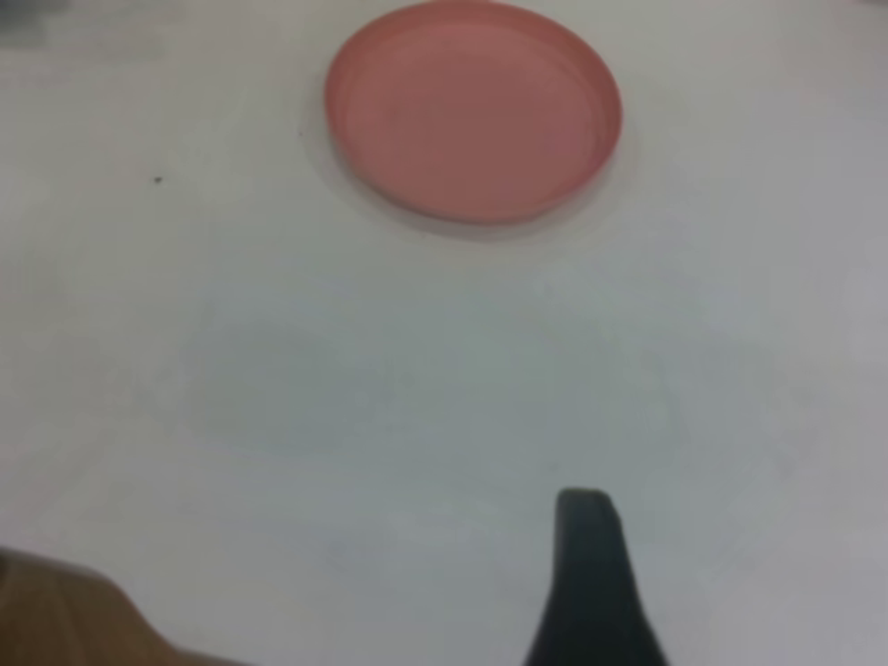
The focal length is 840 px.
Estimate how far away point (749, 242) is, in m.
0.544
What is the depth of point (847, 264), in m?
0.539
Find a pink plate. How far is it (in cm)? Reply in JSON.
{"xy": [473, 107], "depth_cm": 58.4}
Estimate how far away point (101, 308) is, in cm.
49.3
